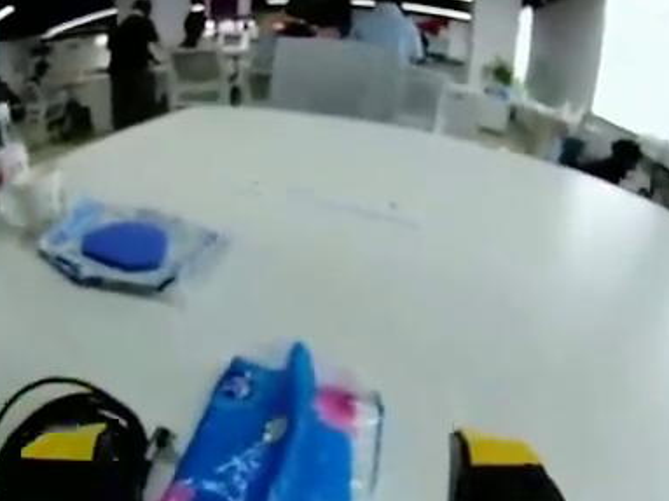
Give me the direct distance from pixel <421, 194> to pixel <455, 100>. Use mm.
2472

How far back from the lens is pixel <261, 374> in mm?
222

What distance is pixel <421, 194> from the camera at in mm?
549

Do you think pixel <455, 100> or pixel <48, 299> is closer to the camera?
pixel <48, 299>

